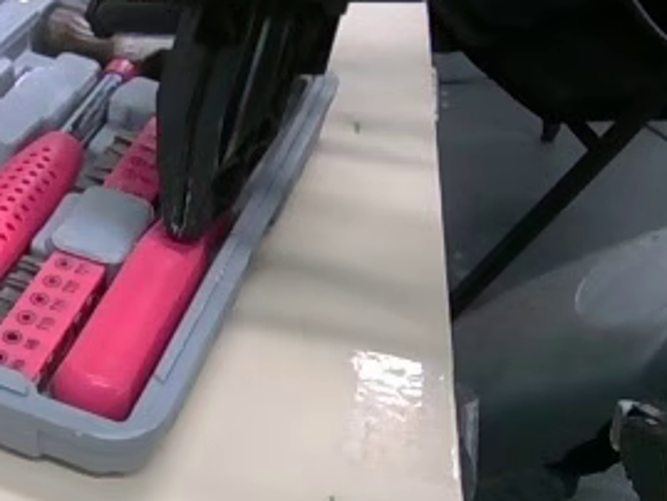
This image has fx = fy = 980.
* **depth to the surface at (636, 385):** 16.4 inches
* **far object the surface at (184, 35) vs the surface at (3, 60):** The surface at (3, 60)
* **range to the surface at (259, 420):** 10.0 inches
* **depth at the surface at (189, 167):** 10.2 inches
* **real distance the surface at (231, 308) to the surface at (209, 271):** 0.7 inches
